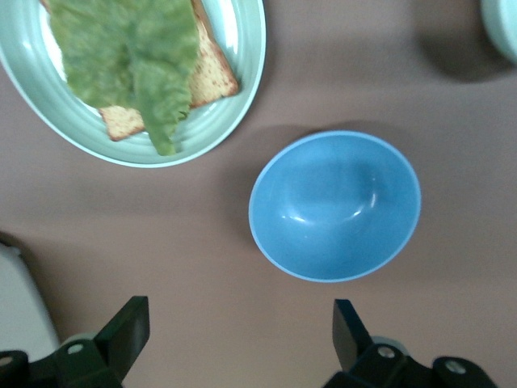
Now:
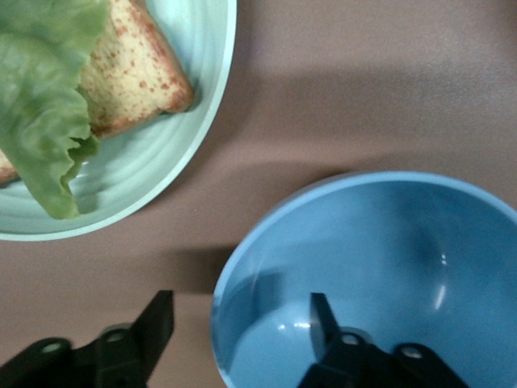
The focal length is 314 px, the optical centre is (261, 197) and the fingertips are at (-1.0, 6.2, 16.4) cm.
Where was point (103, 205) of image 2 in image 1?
[186, 148]
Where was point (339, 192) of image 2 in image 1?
[318, 142]
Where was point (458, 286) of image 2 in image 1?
[379, 194]
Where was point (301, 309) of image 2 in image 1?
[294, 207]
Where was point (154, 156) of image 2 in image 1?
[215, 120]
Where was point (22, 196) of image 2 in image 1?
[137, 143]
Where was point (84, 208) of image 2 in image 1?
[176, 149]
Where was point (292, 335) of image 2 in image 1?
[289, 221]
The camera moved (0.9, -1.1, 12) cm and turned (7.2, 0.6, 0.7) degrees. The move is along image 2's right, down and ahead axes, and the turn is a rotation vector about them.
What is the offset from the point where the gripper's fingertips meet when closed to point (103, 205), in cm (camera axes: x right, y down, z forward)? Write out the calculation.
In image 1: (186, 148)
Lens distortion: small
With the camera's turn undone = (186, 148) rotated by (-7.2, -0.6, -0.7) degrees = (183, 189)
Shift in x = 183 - 103 = 80 px
Pixels from centre = 183 - 261 = -78 px
Depth = (focal length × move right - pixels from centre × move ahead) / shift = (314 × 0.9 - (-78) × 12) / 80 = (282.6 - (-936)) / 80 = 1218.6 / 80 = 15.2 cm
Right of the camera = (x - centre x) × depth / focal length = (103 - 261) × 15.2 / 314 = -7.6 cm
Down from the camera = (y - centre y) × depth / focal length = (205 - 197) × 15.2 / 314 = 0.4 cm
Offset = (right, down, depth) - fingertips = (-7.6, 0.4, 15.2) - (-1.0, 6.2, 16.4) = (-6.6, -5.8, -1.2) cm
If I closed now, would that point be between the fingertips? no
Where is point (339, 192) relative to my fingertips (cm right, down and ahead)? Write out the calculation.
In image 1: (318, 142)
Lens distortion: small, but the parallax is too slight for a reliable depth
Depth ≈ 15.5 cm
Right of the camera = (x - centre x) × depth / focal length = (339 - 261) × 15.5 / 314 = 3.9 cm
Down from the camera = (y - centre y) × depth / focal length = (192 - 197) × 15.5 / 314 = -0.2 cm
Offset = (right, down, depth) - fingertips = (3.9, -0.2, 15.5) - (-1.0, 6.2, 16.4) = (4.9, -6.4, -0.9) cm
If I closed now, would that point be between the fingertips? no
